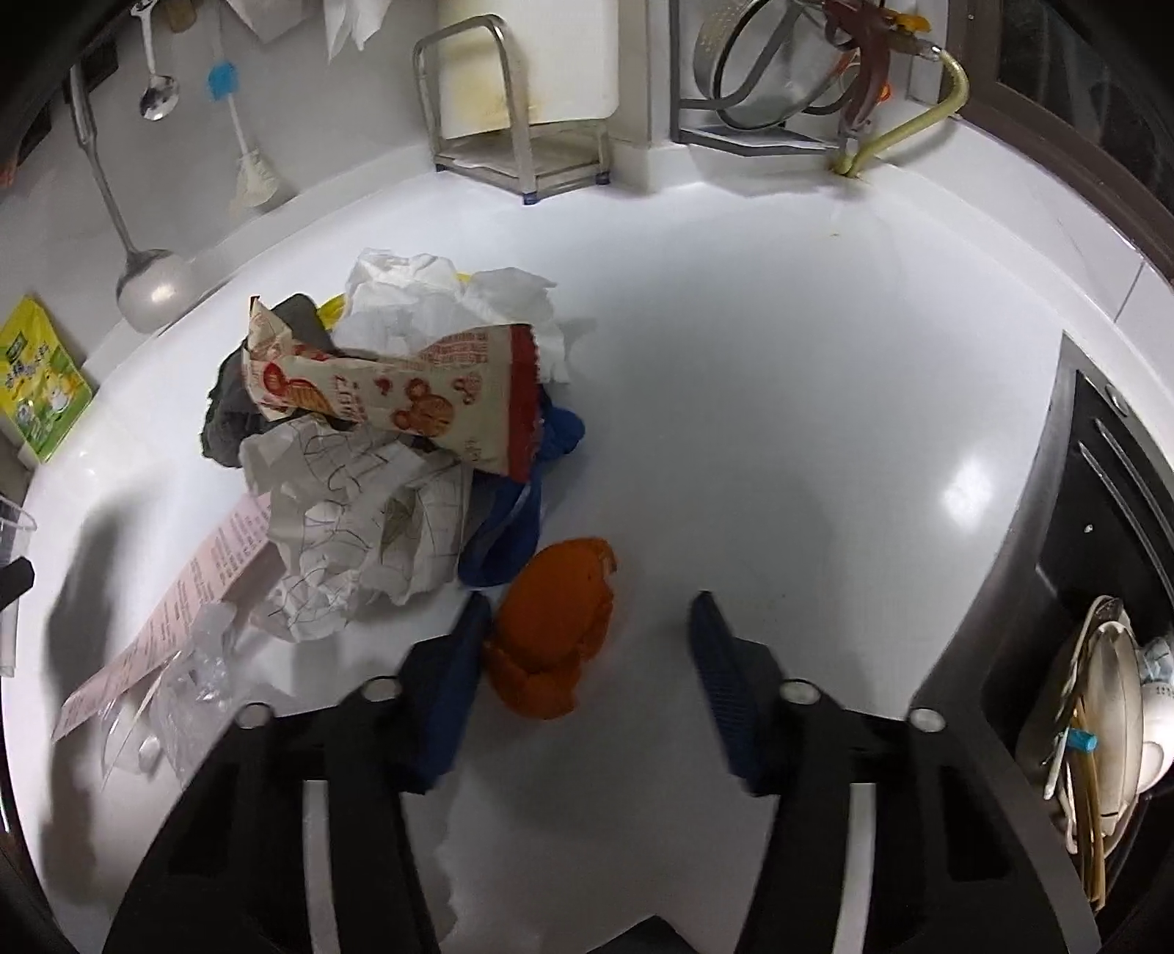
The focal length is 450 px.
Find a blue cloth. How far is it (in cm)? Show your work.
Location: (503, 544)
Edge pixels: (476, 475), (540, 501)
Size in the image = √((540 − 476)² + (501 − 475)²) = 69 px
True size ≈ 2.1 cm
Distance from the camera = focal length × true size / size in the image = 450 × 2.1 / 69 = 13.7 cm
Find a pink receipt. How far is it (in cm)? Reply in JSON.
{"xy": [234, 544], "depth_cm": 13.4}
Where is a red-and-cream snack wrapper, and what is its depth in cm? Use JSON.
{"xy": [467, 392], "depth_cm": 10.9}
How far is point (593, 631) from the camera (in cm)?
11.4
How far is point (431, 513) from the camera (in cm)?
11.4
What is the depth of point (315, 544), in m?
0.11
